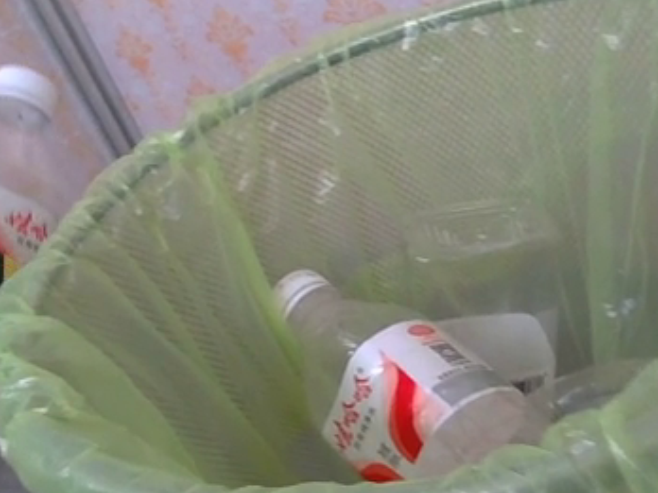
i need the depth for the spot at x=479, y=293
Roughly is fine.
That's 38 centimetres.
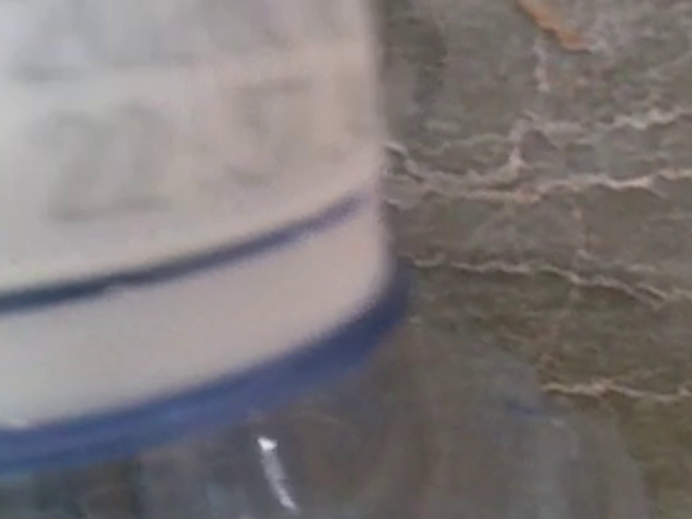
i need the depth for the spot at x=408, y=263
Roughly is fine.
That's 8 centimetres.
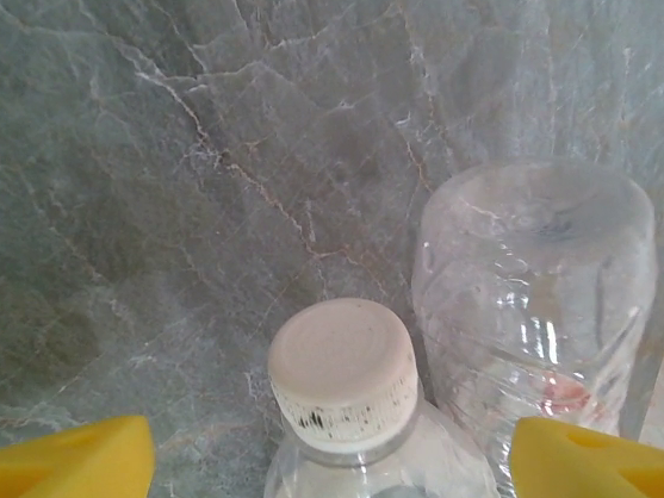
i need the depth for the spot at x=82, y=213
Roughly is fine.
That's 9 centimetres.
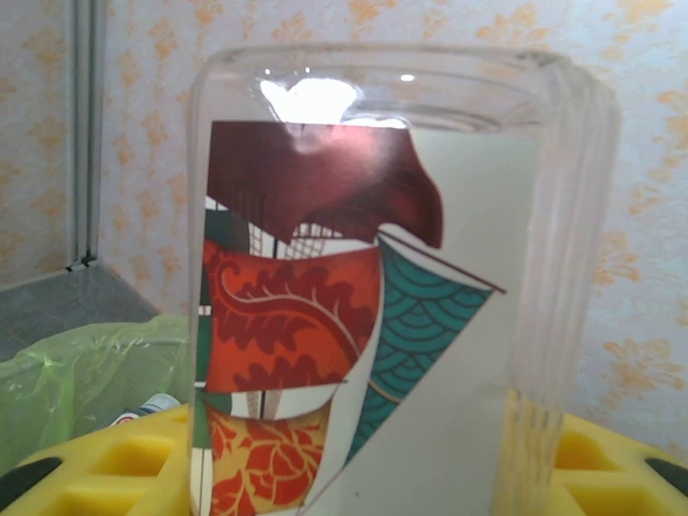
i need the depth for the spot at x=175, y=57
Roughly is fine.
That's 54 centimetres.
